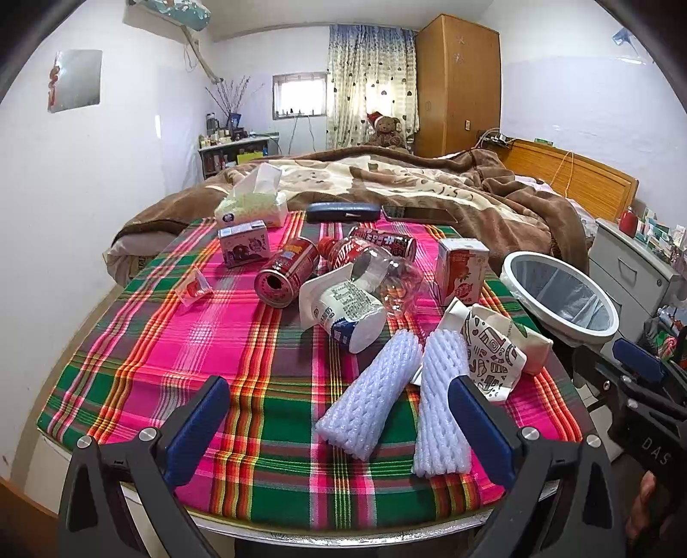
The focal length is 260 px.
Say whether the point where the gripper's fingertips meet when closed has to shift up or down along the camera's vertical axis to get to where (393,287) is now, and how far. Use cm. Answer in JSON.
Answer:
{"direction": "up", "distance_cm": 4.8}

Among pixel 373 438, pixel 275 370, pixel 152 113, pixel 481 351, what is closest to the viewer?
pixel 373 438

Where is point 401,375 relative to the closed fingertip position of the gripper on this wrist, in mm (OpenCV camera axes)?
(45, 19, 53)

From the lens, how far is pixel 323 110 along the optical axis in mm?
2211

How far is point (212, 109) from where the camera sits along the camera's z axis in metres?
1.96

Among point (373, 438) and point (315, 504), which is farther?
point (373, 438)

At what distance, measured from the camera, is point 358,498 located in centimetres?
12.8

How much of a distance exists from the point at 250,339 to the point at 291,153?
2.73 m

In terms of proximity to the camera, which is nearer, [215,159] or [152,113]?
[152,113]

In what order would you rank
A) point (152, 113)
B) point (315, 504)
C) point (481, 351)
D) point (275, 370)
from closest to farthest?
point (315, 504)
point (481, 351)
point (275, 370)
point (152, 113)

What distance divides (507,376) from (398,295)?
0.419 ft

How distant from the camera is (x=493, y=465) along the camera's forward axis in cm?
6.2

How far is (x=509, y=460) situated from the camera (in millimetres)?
55

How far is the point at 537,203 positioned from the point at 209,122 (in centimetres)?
280.3

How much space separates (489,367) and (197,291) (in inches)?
12.87

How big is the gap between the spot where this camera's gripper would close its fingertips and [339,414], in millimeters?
41

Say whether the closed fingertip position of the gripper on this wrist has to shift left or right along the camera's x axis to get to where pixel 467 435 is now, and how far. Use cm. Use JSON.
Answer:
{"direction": "right", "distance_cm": 4.9}

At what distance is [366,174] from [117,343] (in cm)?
115.6

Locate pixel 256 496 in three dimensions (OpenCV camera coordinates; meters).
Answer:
(-0.053, 0.123, 0.126)

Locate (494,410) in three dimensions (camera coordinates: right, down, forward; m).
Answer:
(0.055, 0.039, 0.076)

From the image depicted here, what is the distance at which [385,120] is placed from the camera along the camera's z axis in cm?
218.3

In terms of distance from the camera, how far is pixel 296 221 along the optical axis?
1.670 ft

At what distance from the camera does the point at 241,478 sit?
0.14 metres

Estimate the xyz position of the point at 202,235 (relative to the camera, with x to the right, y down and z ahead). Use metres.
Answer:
(-0.283, -0.137, 0.480)

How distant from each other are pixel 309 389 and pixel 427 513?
13.2cm

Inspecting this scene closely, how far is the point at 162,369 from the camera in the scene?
0.21 meters

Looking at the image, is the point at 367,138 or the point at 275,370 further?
the point at 367,138
